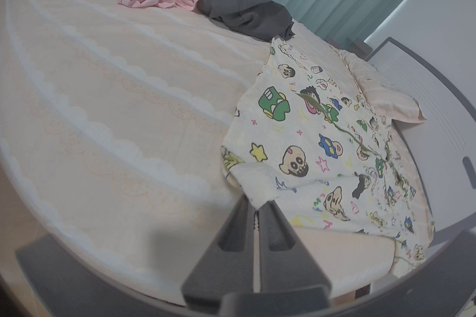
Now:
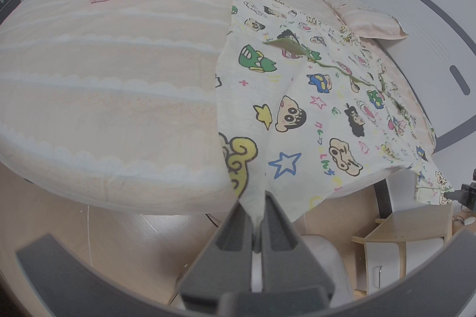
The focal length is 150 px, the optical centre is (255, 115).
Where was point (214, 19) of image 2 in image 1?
[229, 70]
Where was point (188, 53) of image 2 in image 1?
[177, 109]
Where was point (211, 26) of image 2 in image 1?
[222, 78]
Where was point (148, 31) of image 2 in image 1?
[149, 62]
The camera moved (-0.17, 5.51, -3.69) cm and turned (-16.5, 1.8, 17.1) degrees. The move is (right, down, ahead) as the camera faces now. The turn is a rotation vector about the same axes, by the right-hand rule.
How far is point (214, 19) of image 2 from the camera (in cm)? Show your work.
Same point in image 1: (229, 70)
Lens distortion: too large to triangulate
Estimated depth ~ 22.5 cm
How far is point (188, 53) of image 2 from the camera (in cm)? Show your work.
Same point in image 1: (177, 109)
Lens distortion: too large to triangulate
Estimated depth ~ 16.7 cm
